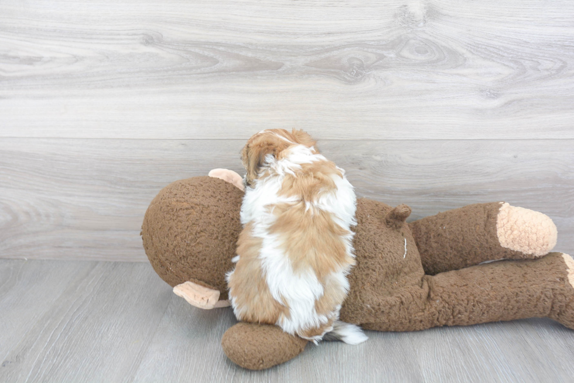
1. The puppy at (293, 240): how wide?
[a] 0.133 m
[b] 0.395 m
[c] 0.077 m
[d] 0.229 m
[a] 0.133 m
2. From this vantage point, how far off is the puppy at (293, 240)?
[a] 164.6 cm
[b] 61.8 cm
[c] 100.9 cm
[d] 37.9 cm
[b] 61.8 cm
